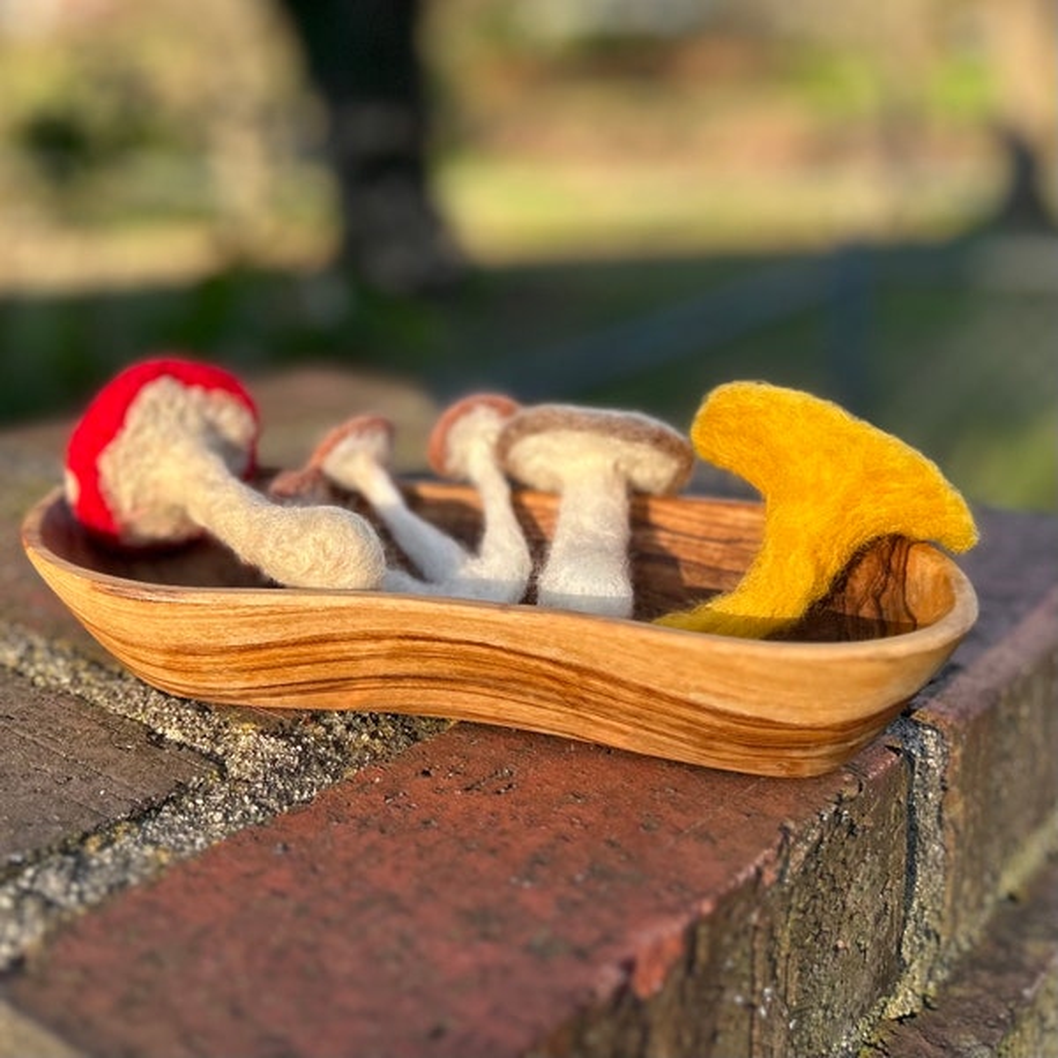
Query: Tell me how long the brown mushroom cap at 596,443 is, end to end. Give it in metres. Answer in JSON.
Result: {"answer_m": 0.044}
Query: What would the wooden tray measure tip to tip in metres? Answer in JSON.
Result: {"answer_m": 0.176}
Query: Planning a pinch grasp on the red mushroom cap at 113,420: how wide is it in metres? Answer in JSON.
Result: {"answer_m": 0.043}
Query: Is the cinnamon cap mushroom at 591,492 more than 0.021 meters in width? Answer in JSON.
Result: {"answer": true}
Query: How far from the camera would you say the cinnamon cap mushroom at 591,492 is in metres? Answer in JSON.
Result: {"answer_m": 0.427}
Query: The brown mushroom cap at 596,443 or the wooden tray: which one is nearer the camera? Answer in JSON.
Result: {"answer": "wooden tray"}
